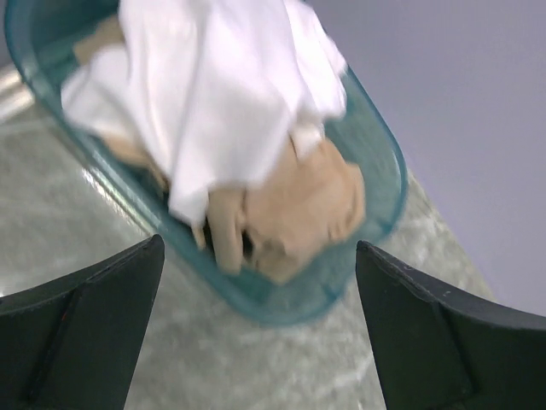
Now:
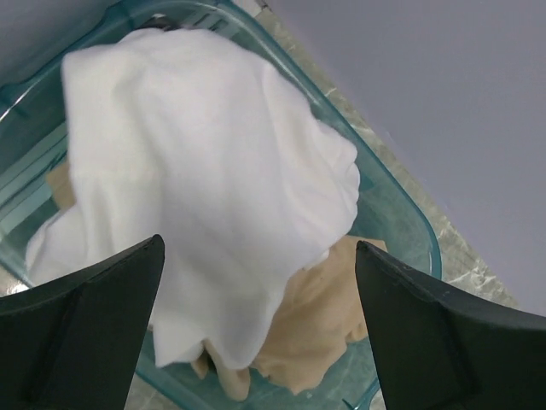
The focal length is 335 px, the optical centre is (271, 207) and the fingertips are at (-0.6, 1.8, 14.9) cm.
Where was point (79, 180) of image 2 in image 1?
[129, 21]
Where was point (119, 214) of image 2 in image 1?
[157, 59]
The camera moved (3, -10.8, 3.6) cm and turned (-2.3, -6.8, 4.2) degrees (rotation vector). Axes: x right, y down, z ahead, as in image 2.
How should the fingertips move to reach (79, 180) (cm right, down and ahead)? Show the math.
Same point in image 1: (129, 21)
Lens distortion: small
Without the rotation = (129, 21) rotated by (2.3, 6.8, -4.2) degrees = (158, 21)
Disparity in y = 21 − 180 = -159 px
Pixels from centre = 21 − 207 = -186 px
Depth = (focal length × move down − pixels from centre × move ahead) / disparity = (335 × (-10.8) − (-186) × 3.6) / (-159) = (-3618 − (-669.6)) / (-159) = -2948.4 / (-159) = 18.5 cm
Right of the camera = (x − centre x) × depth / focal length = (79 − 271) × 18.5 / 335 = -10.6 cm
Down from the camera = (y − centre y) × depth / focal length = (180 − 207) × 18.5 / 335 = -1.5 cm
Offset = (right, down, depth) − fingertips = (-10.6, -1.5, 18.5) − (-0.6, 1.8, 14.9) = (-10.0, -3.3, 3.6) cm
Would closing now pinch that exact spot? no
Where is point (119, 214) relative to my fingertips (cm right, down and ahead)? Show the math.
Same point in image 1: (157, 59)
Lens distortion: small
Without the rotation = (157, 59) rotated by (2.3, 6.8, -4.2) degrees = (188, 55)
Disparity in y = 55 − 214 = -159 px
Pixels from centre = 55 − 207 = -152 px
Depth = (focal length × move down − pixels from centre × move ahead) / disparity = (335 × (-10.8) − (-152) × 3.6) / (-159) = (-3618 − (-547.2)) / (-159) = -3070.8 / (-159) = 19.3 cm
Right of the camera = (x − centre x) × depth / focal length = (119 − 271) × 19.3 / 335 = -8.8 cm
Down from the camera = (y − centre y) × depth / focal length = (214 − 207) × 19.3 / 335 = 0.4 cm
Offset = (right, down, depth) − fingertips = (-8.8, 0.4, 19.3) − (-0.6, 1.8, 14.9) = (-8.2, -1.4, 4.4) cm
Would closing now pinch that exact spot? no
